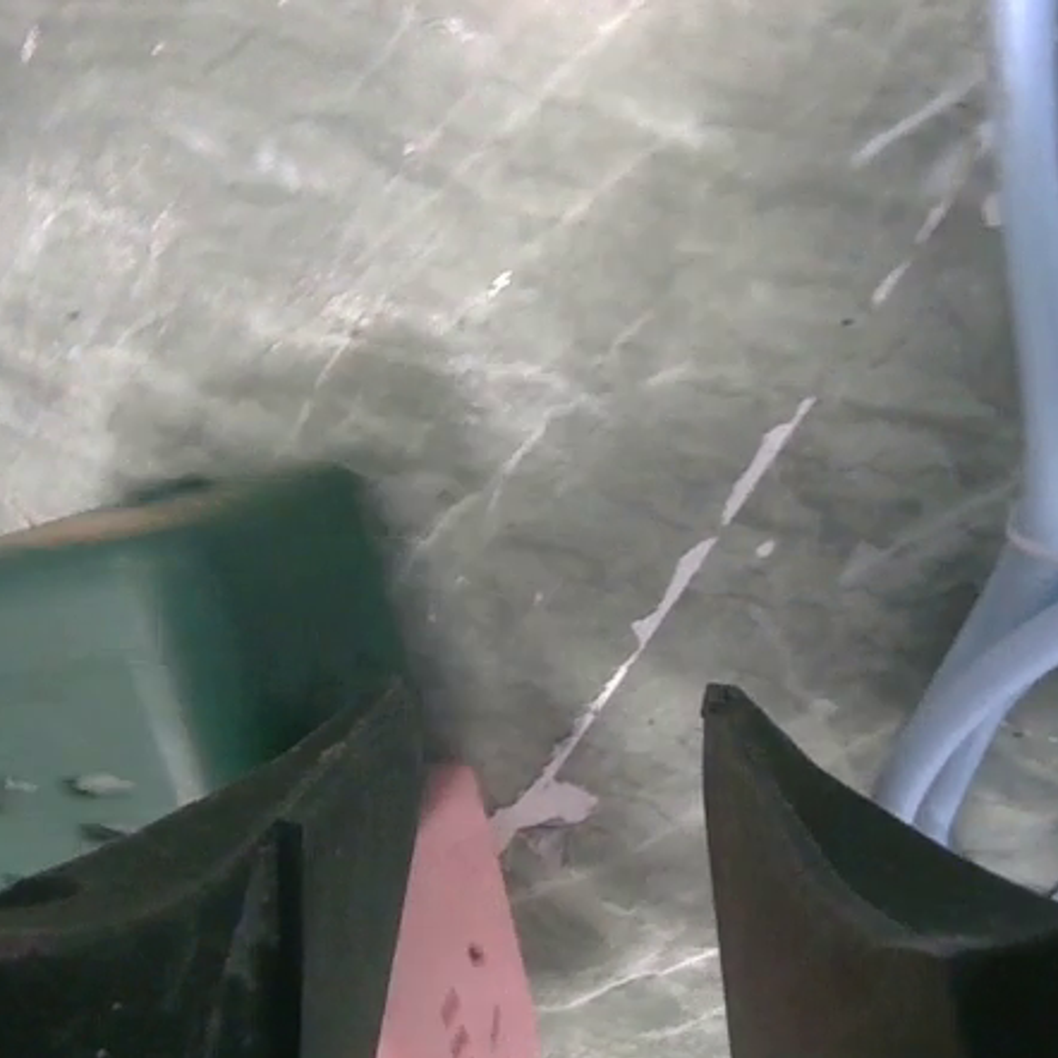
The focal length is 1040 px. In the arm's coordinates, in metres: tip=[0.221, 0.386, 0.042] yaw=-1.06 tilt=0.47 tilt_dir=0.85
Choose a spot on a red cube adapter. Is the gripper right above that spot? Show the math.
Red cube adapter: at (455, 1054)
Going straight down, the gripper lands at: (596, 604)
Error right in the image ≈ -0.016 m
Error up in the image ≈ -0.059 m
Image right, in the arm's axes = (cos(yaw), sin(yaw)) = (cos(-1.06), sin(-1.06)) = (0.489, -0.872)
Image up, in the arm's axes = (-sin(yaw), cos(yaw)) = (0.872, 0.489)
Move = error right × image right + error up × image up = -0.016 × (0.489, -0.872) + (-0.059) × (0.872, 0.489) = (-0.059, -0.015) m
Goal = tip + move = (0.221, 0.386) + (-0.059, -0.015) = (0.162, 0.371) m
Length of the move = √((-0.059)² + (-0.015)²) = 0.061 m
Lined up (within 0.02 m)? 0.061 ≥ 0.02, so no
